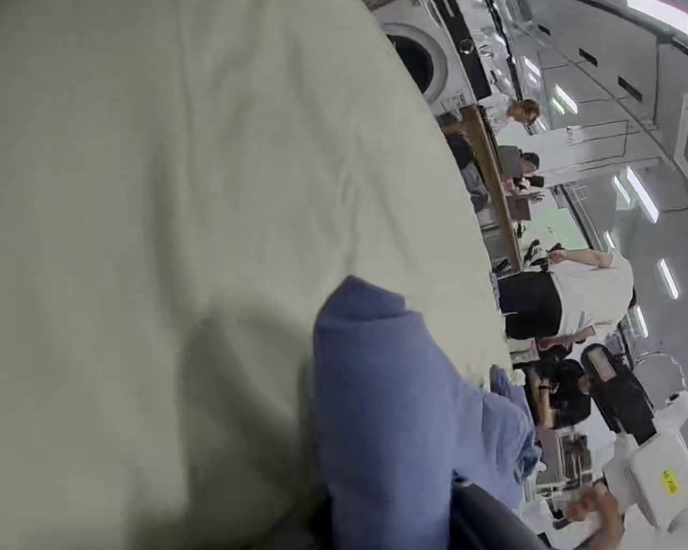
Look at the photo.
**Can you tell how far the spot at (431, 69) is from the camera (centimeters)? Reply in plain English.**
I'd say 111 cm.

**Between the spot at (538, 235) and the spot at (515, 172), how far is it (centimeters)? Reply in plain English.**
Straight line: 308 cm.

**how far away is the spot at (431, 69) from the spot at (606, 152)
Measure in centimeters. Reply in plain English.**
Just about 665 cm.

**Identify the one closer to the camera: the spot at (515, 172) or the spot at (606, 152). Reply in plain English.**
Looks like the spot at (515, 172).

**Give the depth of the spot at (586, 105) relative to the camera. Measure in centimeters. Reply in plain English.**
It's about 495 cm away.

